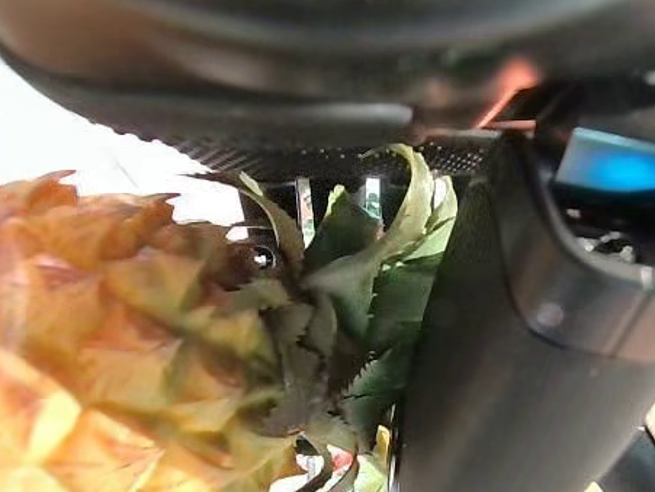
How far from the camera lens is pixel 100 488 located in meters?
0.073

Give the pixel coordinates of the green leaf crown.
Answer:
(352, 301)

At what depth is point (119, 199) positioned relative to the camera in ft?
0.313

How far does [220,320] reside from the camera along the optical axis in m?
0.082

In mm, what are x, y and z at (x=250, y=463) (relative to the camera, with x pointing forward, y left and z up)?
(81, 15, -42)

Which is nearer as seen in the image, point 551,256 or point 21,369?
point 551,256

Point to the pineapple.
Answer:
[48,401]

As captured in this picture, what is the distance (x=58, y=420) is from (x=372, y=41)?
7.2cm

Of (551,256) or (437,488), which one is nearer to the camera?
(551,256)

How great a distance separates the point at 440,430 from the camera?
0.065 m

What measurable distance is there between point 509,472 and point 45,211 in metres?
0.095

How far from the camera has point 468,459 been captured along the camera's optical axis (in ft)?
0.205

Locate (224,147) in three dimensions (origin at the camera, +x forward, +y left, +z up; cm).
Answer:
(7.1, 1.5, 1.4)

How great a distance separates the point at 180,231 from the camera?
90mm

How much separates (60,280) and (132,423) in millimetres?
27

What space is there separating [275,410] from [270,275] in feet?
0.087

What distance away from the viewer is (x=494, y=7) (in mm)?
45

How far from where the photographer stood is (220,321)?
0.082m
